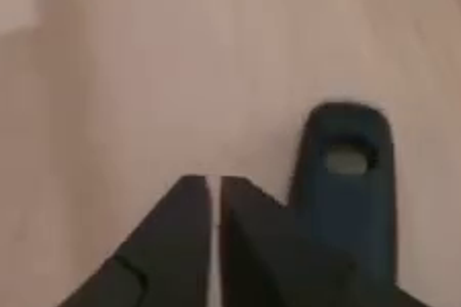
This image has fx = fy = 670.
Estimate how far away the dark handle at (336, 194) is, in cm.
16.3
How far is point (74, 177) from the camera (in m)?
0.18
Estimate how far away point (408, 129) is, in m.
0.18
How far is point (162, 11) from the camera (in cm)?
19.5
